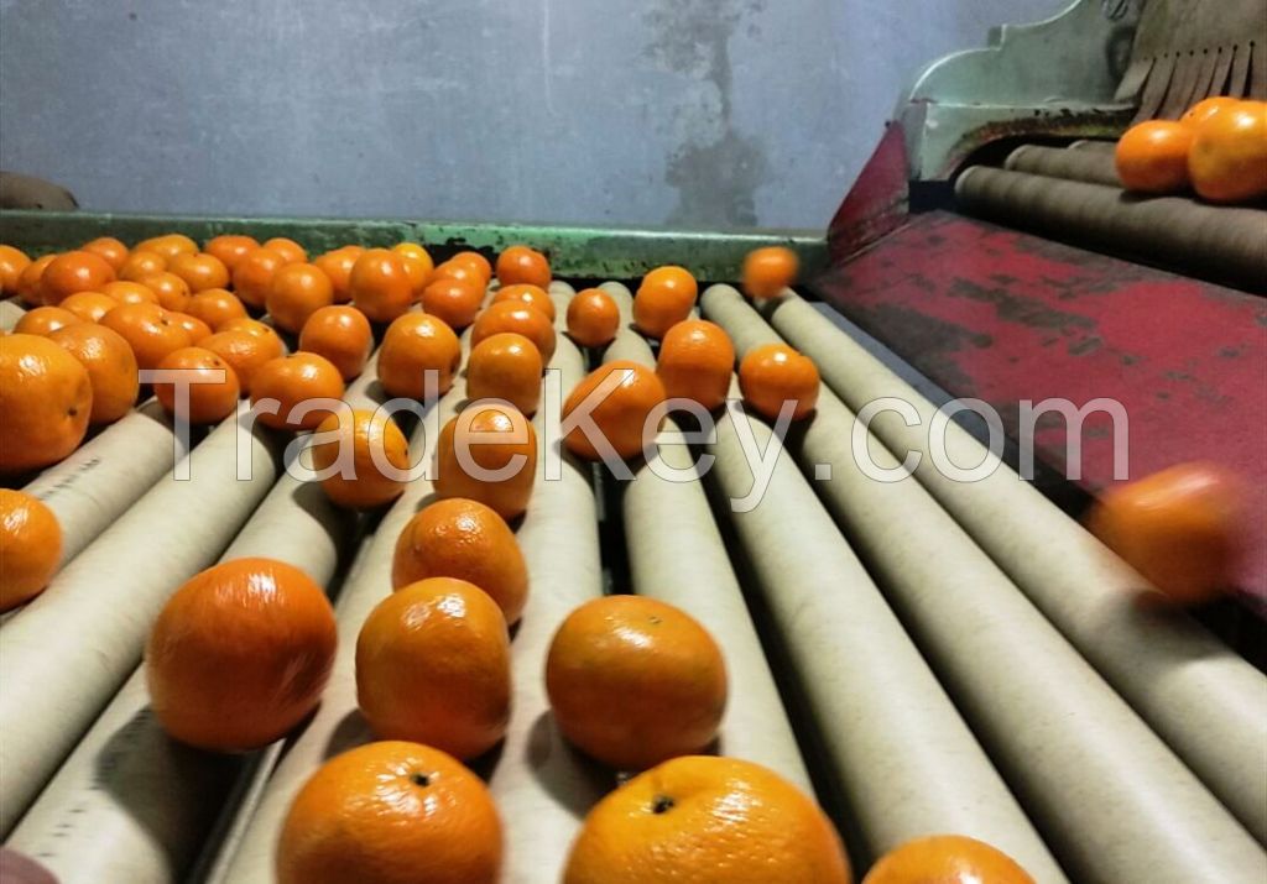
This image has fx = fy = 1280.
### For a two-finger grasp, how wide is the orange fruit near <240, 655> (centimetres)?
~7.5 centimetres

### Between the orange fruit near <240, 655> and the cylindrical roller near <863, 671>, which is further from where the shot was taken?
the cylindrical roller

